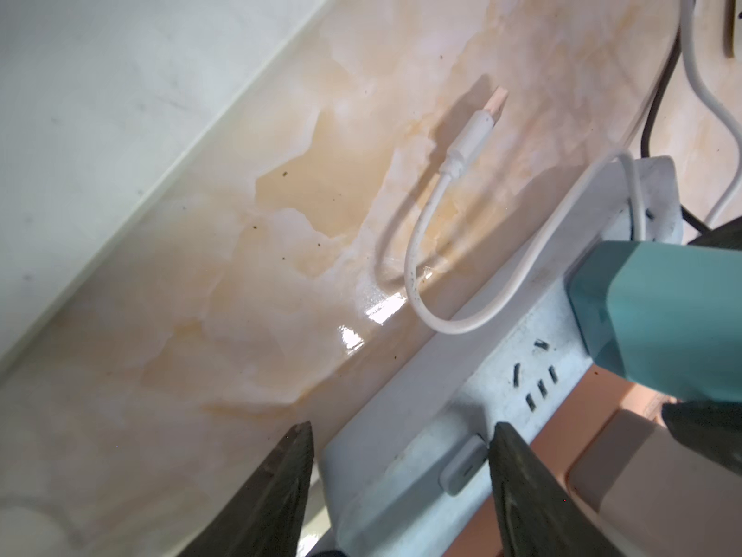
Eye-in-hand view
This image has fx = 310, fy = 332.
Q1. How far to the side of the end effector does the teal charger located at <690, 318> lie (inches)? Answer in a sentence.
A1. With respect to the gripper tips, the lateral displacement of the teal charger located at <690, 318> is 3.0 in to the right.

